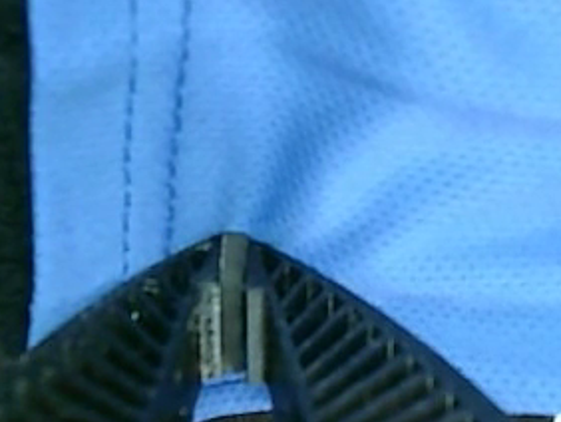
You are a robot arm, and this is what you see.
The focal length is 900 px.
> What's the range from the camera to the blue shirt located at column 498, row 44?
Close to 5.0 in.
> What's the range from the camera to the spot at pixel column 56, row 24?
Close to 4.7 in.
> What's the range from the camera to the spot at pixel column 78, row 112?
Close to 4.9 in.
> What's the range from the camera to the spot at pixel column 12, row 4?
Close to 5.0 in.
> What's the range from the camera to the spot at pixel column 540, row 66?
Close to 5.1 in.
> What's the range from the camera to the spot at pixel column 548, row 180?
Close to 5.5 in.
